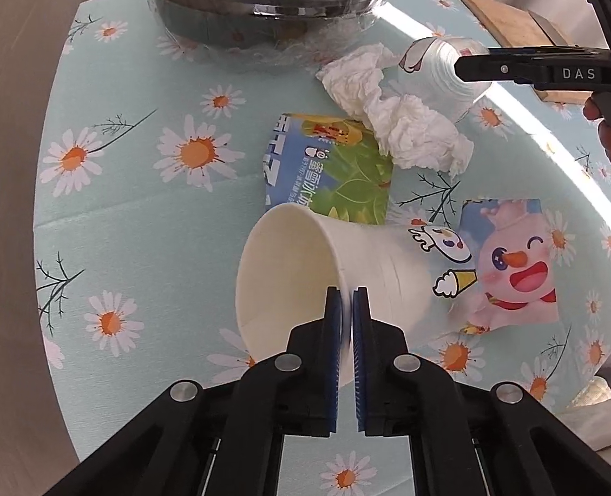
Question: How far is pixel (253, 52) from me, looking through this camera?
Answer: 235 mm

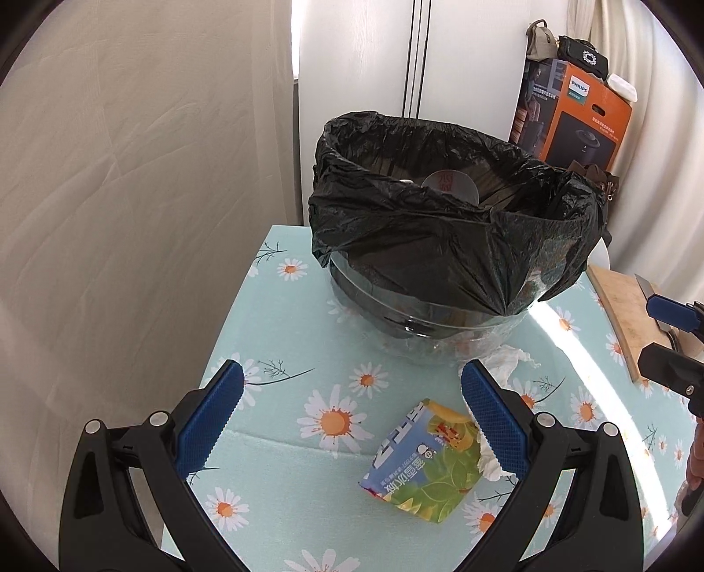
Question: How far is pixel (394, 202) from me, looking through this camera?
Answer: 135 mm

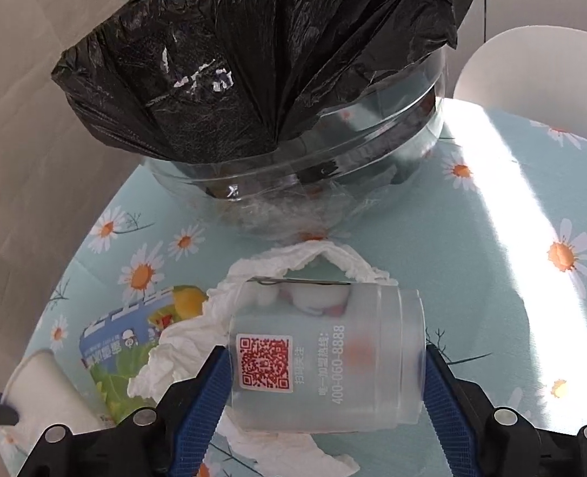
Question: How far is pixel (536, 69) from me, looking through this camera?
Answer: 258 mm

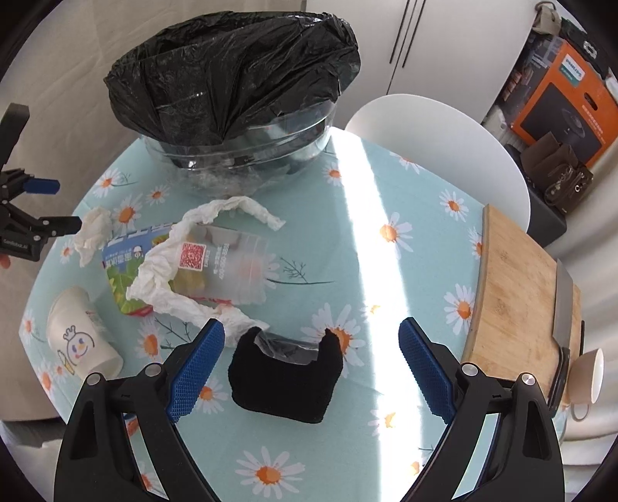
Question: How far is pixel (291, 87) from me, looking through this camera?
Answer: 119 mm

